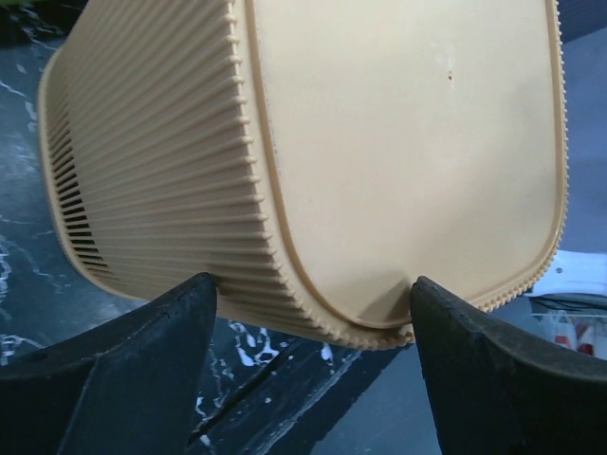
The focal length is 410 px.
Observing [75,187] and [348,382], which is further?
[348,382]

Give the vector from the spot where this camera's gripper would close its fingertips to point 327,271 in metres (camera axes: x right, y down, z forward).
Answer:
(0.004, -0.006, -0.024)

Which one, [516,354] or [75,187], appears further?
[75,187]

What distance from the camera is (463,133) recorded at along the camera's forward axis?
6.42 inches

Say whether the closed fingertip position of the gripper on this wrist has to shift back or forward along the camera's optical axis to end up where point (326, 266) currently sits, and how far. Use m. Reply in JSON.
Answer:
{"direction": "back", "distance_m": 0.024}

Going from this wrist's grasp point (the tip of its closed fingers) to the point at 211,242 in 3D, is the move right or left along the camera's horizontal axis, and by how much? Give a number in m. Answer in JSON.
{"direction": "left", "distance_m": 0.034}

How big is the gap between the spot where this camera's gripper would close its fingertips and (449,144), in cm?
7.5

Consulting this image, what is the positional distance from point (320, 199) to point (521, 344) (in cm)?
6.7

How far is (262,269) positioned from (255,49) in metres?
0.061

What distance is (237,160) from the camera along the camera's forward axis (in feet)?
0.374

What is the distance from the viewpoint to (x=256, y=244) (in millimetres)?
119

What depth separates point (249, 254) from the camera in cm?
12.3

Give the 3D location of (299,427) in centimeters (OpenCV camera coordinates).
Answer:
(-0.5, 23.5, 47.9)

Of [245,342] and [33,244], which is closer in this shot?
[33,244]

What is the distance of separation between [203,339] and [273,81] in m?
0.083

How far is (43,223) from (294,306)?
301mm

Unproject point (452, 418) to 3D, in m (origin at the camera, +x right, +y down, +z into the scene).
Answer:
(0.038, 0.048, 0.101)

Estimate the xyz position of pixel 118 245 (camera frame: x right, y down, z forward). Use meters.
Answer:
(-0.101, 0.010, 0.227)

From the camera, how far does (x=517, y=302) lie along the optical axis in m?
0.769

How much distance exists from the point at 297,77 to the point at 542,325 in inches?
34.77

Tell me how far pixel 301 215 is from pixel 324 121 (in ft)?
0.099

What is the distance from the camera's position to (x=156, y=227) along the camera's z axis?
0.173 m

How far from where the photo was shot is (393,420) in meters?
0.572

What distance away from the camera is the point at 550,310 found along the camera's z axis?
2.602 feet

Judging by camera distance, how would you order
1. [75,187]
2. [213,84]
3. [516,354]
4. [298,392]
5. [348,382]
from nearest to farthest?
[516,354]
[213,84]
[75,187]
[298,392]
[348,382]

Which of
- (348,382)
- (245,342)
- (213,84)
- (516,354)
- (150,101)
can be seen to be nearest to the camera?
(516,354)

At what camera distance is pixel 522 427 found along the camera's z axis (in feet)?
0.218
